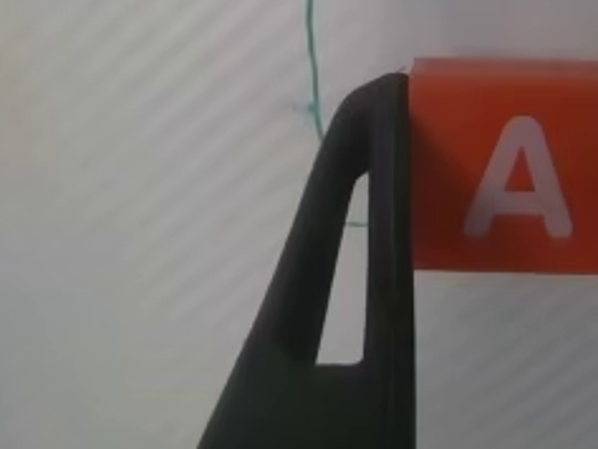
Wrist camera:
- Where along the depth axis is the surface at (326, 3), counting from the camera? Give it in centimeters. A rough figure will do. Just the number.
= 14
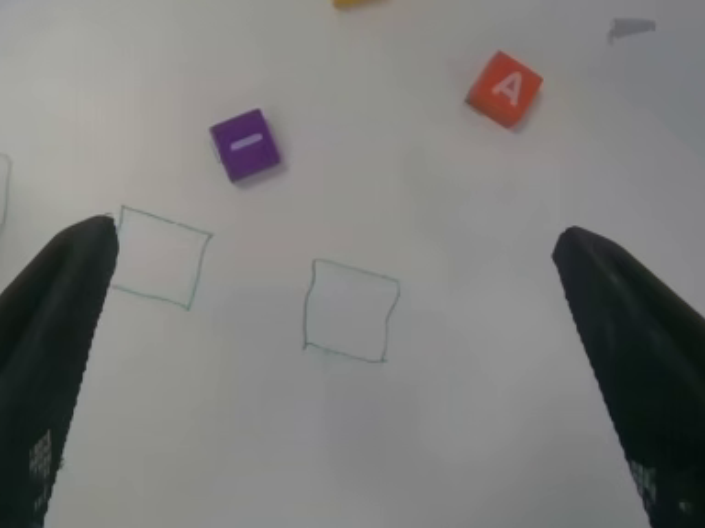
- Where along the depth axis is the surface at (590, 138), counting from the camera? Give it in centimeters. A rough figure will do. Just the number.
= 36
